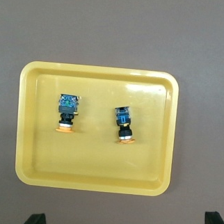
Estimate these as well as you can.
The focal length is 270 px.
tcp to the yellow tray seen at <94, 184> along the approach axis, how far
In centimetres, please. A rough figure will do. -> approximately 40 centimetres
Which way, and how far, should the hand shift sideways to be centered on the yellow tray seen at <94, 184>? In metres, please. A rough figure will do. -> 0.09 metres to the left
